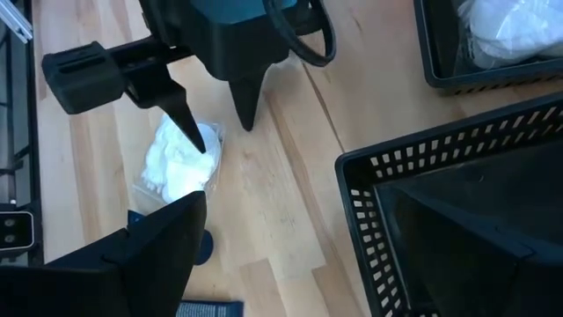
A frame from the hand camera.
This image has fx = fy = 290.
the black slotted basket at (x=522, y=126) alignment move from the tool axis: Right: 12.2 cm and up: 1.7 cm.
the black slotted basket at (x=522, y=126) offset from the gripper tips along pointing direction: 5.6 cm.
